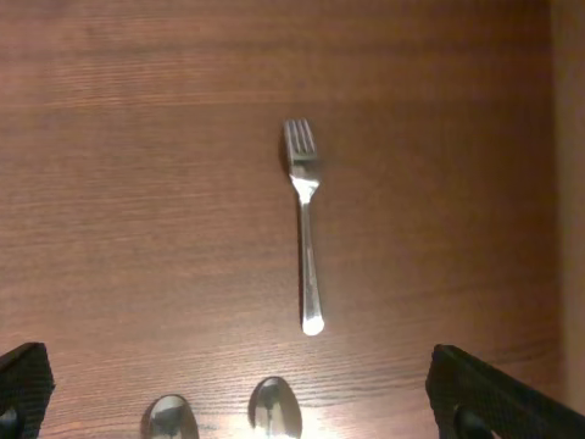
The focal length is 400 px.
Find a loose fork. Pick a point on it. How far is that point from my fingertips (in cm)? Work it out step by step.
Where the fingertips would meet: pixel (234, 363), depth ≈ 9.5 cm
Loose fork: pixel (304, 226), depth ≈ 34.5 cm
Ahead = object depth − fingertip depth = 34.5 − 9.5 = 25.0 cm
Right of the fingertips ≈ 6.0 cm
Down from the fingertips ≈ -2.8 cm
Distance = √(ahead² + right² + down²) = √(25.0² + 6.0² + (-2.8)²) = 25.9 cm
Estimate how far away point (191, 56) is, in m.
0.322
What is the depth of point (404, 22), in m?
0.364
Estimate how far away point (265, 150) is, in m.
0.337
